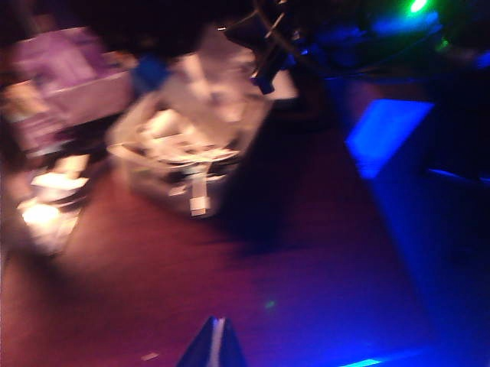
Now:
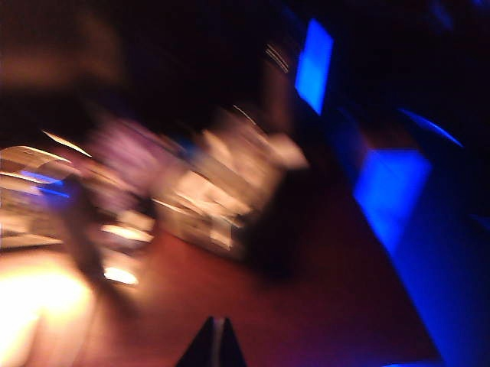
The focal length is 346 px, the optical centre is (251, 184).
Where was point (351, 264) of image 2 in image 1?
[345, 229]
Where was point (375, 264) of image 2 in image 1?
[372, 229]
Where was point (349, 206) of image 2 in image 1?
[342, 156]
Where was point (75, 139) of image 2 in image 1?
out of view
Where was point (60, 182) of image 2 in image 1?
out of view
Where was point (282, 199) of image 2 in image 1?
[264, 142]
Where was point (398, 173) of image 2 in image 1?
[392, 117]
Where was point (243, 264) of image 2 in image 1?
[218, 226]
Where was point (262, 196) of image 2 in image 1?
[245, 140]
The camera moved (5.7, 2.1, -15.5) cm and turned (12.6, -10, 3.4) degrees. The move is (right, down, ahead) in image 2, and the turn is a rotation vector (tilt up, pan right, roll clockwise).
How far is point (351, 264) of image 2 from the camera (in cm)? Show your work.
In image 1: (345, 229)
Lens distortion: small
Corrected for the turn = (345, 229) rotated by (-12.6, 10, -3.4) degrees = (427, 308)
Shift in x = 427 - 351 = 76 px
Pixels from centre = 427 - 251 = 176 px
Depth = (focal length * move right - pixels from centre * move ahead) / shift = (346 * 5.7 - 176 * (-15.5)) / 76 = (1972.2 - (-2728)) / 76 = 4700.2 / 76 = 61.8 cm
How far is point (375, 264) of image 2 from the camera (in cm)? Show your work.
In image 1: (372, 229)
Lens distortion: small
Corrected for the turn = (372, 229) rotated by (-12.6, 10, -3.4) degrees = (460, 307)
Shift in x = 460 - 375 = 85 px
Pixels from centre = 460 - 251 = 209 px
Depth = (focal length * move right - pixels from centre * move ahead) / shift = (346 * 5.7 - 209 * (-15.5)) / 85 = (1972.2 - (-3239.5)) / 85 = 5211.7 / 85 = 61.3 cm
